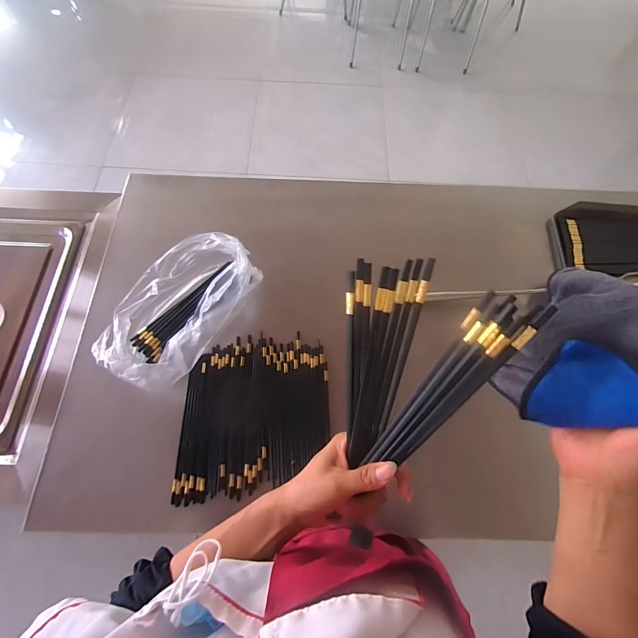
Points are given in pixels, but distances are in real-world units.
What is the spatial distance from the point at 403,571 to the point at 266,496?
147mm

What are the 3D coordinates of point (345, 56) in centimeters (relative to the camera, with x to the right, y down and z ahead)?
(18.1, -181.8, 235.6)

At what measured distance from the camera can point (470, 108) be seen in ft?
7.04

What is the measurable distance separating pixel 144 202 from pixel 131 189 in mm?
75

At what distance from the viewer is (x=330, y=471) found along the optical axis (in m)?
0.35

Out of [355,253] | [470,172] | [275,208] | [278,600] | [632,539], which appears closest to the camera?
[278,600]

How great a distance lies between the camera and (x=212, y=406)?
2.237 ft

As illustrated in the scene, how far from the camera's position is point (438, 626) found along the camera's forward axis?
268 millimetres

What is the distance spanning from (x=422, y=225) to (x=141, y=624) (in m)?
0.95

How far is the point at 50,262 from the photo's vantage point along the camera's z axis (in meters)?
0.80

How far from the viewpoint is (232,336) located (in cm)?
79.3

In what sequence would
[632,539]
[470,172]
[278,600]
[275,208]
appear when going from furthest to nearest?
[470,172]
[275,208]
[632,539]
[278,600]

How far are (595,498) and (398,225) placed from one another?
2.498 feet

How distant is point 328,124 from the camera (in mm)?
1891

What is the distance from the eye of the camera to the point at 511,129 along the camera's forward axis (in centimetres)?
206.2

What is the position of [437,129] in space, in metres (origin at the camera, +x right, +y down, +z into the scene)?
(0.741, -1.191, 2.180)

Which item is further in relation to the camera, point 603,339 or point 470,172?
point 470,172

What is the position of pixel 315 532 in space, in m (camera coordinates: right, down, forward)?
(-0.005, 0.303, 0.517)

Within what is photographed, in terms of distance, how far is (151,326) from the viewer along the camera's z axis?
72.8 cm

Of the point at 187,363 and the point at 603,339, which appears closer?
the point at 603,339

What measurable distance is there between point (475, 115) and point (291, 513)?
2490 mm

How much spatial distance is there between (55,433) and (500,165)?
7.781ft

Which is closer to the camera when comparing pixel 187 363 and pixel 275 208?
pixel 187 363
